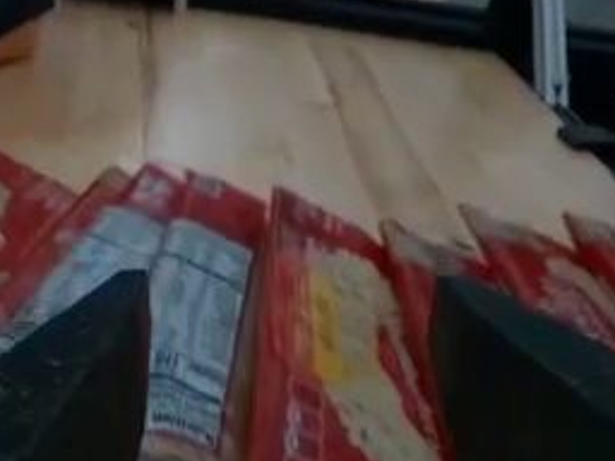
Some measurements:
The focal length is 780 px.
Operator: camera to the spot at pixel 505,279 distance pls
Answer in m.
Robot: 0.381 m
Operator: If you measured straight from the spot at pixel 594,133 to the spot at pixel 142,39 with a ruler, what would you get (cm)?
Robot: 35.8 cm
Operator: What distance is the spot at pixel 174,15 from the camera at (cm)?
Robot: 65.8 cm
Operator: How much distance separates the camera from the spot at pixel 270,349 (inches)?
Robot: 10.9 in
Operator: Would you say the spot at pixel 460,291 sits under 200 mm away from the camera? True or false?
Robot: True
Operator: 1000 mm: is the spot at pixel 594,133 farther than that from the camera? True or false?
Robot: False
